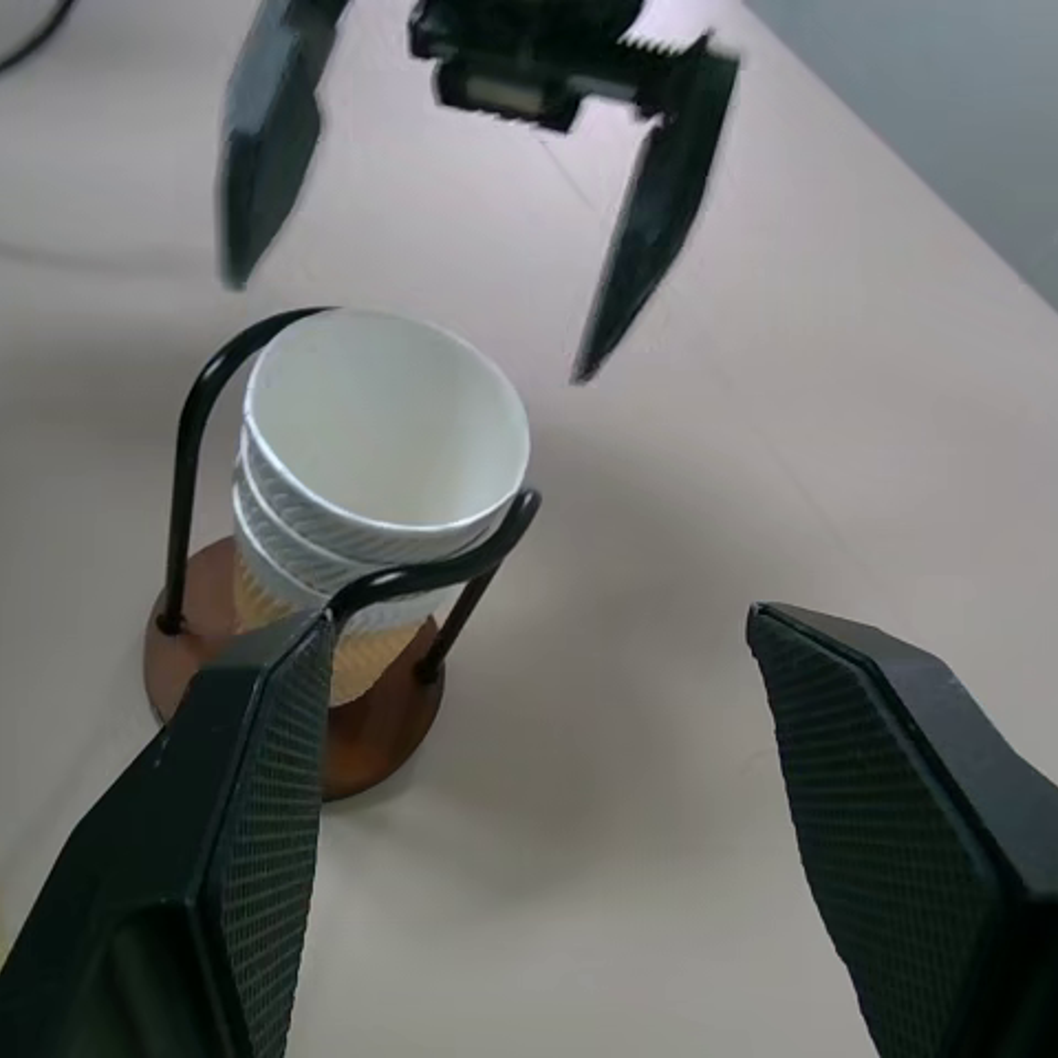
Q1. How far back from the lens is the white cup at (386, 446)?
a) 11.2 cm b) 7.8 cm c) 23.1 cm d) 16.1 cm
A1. c) 23.1 cm

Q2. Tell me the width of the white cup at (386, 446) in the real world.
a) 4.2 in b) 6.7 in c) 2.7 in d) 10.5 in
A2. c) 2.7 in

